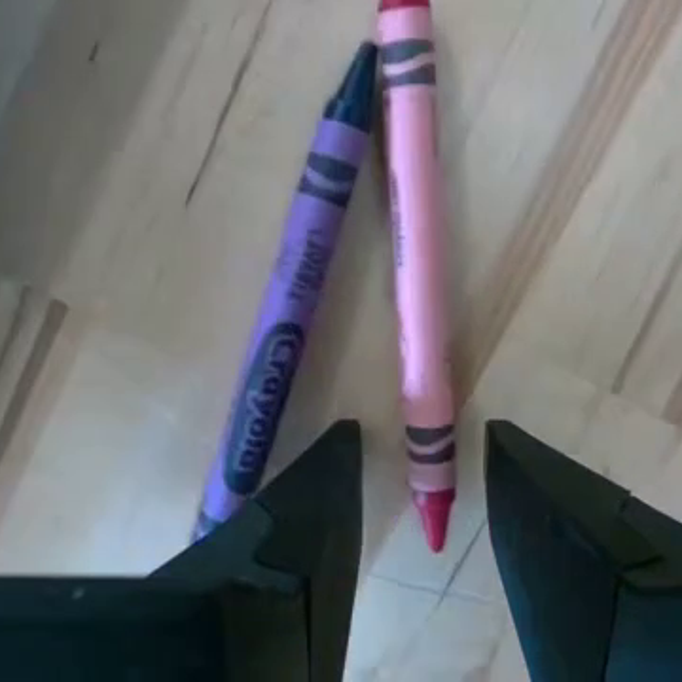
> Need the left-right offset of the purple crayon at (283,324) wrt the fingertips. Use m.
From here, 0.024 m to the left.
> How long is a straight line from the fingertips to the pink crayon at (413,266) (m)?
It's 0.034 m.
